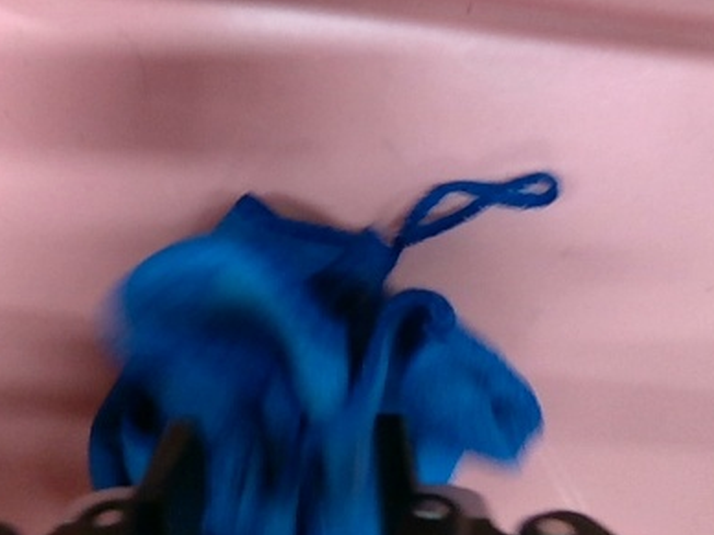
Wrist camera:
Prompt: I'm trying to aim at the box located at column 21, row 67 — tell me the sideways and up/down shift.
[A] right by 0.075 m, down by 0.091 m
[B] left by 0.075 m, down by 0.091 m
[C] left by 0.075 m, up by 0.091 m
[D] right by 0.075 m, up by 0.091 m
Response: [C] left by 0.075 m, up by 0.091 m

Prompt: I need the approach-axis distance from the fingertips to the box located at column 21, row 67.
[A] 0.044 m
[B] 0.079 m
Response: [A] 0.044 m

